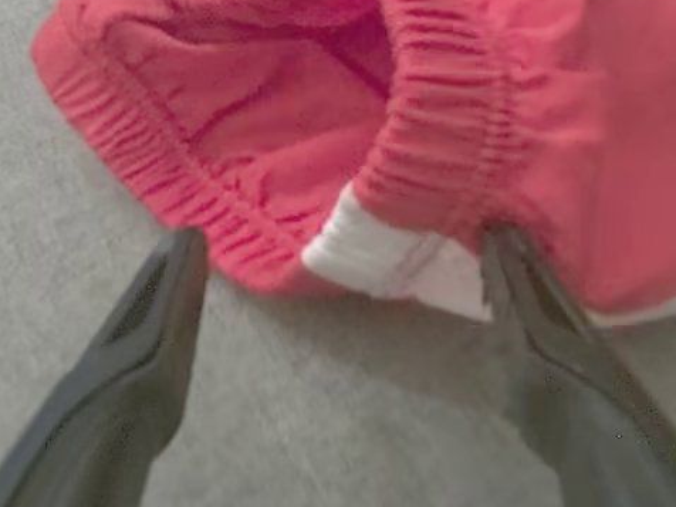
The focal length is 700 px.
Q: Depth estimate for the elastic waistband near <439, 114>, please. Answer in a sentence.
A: I'd say 10.0 cm.
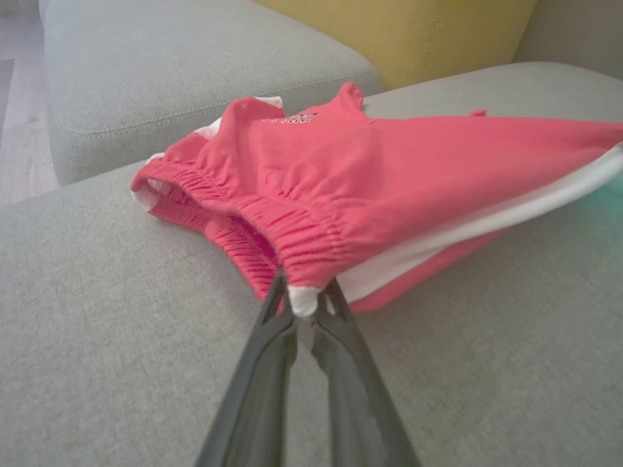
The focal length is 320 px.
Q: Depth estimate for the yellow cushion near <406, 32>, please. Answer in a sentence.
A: I'd say 57.4 cm.
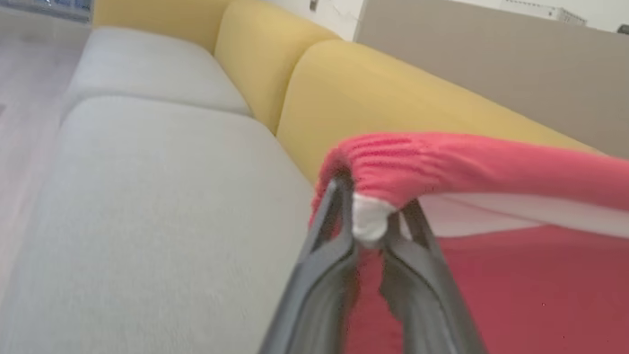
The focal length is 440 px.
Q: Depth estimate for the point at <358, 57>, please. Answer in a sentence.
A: I'd say 118.6 cm.
